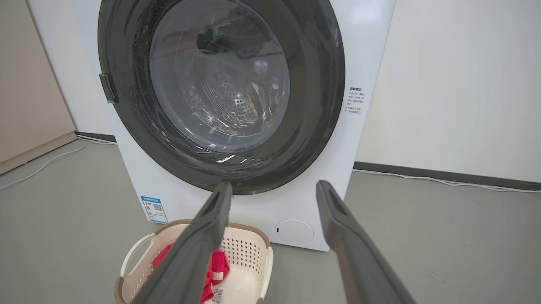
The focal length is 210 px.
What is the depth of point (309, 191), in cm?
48.7
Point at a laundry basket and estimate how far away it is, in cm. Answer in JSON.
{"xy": [245, 245], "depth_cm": 52.5}
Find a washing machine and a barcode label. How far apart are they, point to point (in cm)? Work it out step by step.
Washing machine: pixel (237, 77), depth ≈ 43.7 cm
Barcode label: pixel (218, 291), depth ≈ 49.7 cm
Difference across the image ≈ 49.7 cm
Depth difference = 49.7 - 43.7 = 6.0 cm
Total distance = √(difference across the image² + depth difference²) = √(49.7² + 6.0²) = 50.1 cm
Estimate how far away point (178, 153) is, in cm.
48.6
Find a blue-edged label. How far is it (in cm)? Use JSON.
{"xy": [153, 204], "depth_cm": 62.9}
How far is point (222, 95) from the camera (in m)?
0.465
